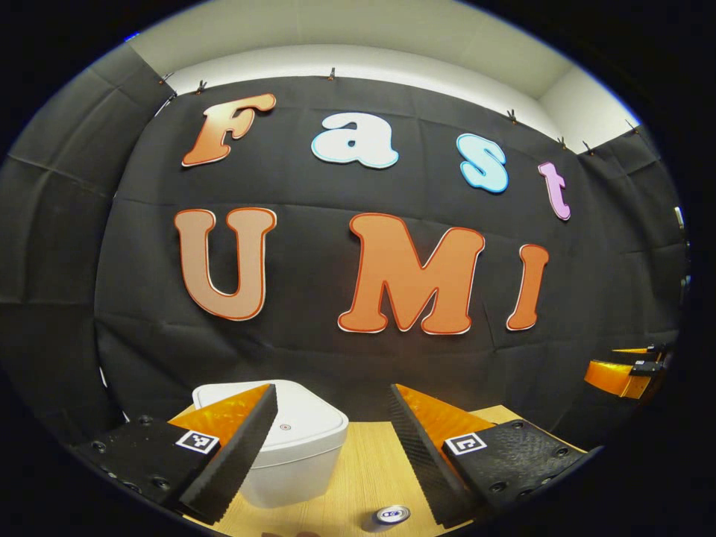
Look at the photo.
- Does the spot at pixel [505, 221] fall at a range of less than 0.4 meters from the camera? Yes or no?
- No.
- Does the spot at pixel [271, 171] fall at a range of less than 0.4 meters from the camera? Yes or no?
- No.
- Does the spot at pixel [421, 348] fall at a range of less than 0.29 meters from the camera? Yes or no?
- No.
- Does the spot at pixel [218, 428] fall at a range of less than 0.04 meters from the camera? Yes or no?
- No.
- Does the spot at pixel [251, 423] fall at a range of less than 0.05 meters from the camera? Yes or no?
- No.
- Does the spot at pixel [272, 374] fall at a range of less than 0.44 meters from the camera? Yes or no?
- No.
